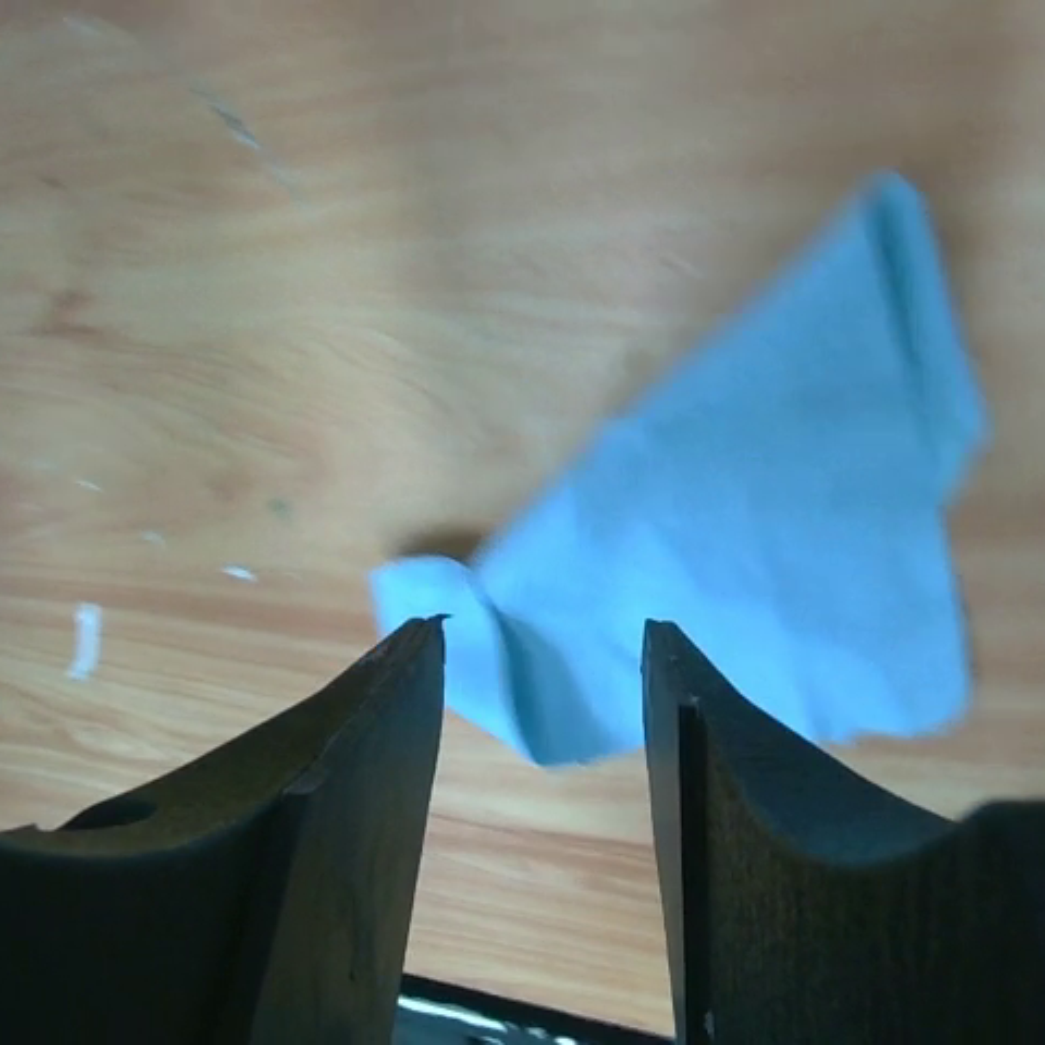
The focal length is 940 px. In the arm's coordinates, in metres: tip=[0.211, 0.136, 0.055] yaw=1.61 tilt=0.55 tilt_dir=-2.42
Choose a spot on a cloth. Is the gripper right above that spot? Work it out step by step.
Cloth: pixel (752, 523)
Going straight down, the gripper lands at: (612, 547)
Error right in the image ≈ 0.025 m
Error up in the image ≈ 0.009 m
Image right, in the arm's axes = (cos(yaw), sin(yaw)) = (cos(1.61), sin(1.61)) = (-0.039, 0.999)
Image up, in the arm's axes = (-sin(yaw), cos(yaw)) = (-0.999, -0.039)
Move = error right × image right + error up × image up = 0.025 × (-0.039, 0.999) + 0.009 × (-0.999, -0.039) = (-0.010, 0.025) m
New position = tip + move = (0.211, 0.136) + (-0.010, 0.025) = (0.201, 0.161) m
Length of the move = √((-0.010)² + 0.025²) = 0.027 m
Lined up (within 0.02 m)? 0.027 ≥ 0.02, so no
